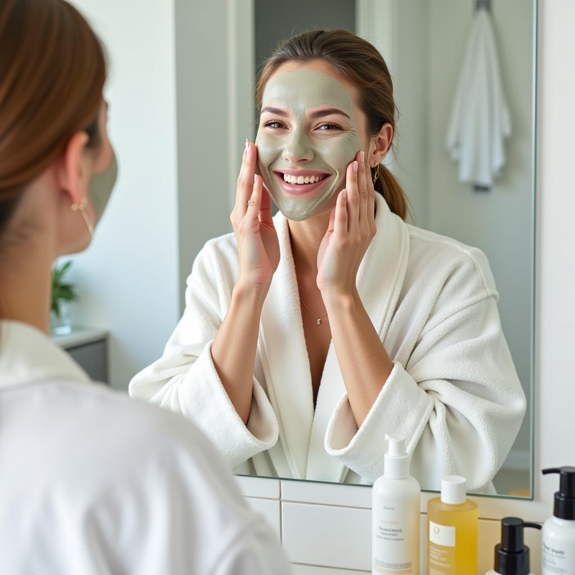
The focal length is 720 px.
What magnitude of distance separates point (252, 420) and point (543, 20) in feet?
2.27

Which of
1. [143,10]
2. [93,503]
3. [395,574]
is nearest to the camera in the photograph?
[93,503]

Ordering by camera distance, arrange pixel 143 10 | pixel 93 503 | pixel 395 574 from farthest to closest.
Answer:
pixel 143 10 > pixel 395 574 > pixel 93 503

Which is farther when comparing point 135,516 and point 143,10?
point 143,10

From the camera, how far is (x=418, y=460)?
1028 mm

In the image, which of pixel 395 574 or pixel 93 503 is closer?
pixel 93 503

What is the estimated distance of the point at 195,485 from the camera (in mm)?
512

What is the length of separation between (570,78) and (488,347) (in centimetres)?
38

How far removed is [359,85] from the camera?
1.02 metres

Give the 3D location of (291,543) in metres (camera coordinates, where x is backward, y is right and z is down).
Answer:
(-1.10, 0.01, 0.39)

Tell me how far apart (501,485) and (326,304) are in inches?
14.0

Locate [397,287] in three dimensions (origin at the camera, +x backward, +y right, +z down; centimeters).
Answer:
(-104, 16, 0)

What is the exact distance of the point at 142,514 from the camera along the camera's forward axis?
495 millimetres

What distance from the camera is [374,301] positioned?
104cm

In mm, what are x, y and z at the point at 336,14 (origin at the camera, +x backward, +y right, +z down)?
(-1034, 70, -390)

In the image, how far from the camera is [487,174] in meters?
1.02

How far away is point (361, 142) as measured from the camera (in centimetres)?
103

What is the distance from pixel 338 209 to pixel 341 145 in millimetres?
92

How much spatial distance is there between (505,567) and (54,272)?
0.85 metres

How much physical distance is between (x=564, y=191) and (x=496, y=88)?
0.17 m

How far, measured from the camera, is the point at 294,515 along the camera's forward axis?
110 cm

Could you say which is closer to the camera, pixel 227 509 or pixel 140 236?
pixel 227 509

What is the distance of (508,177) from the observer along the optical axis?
100 cm
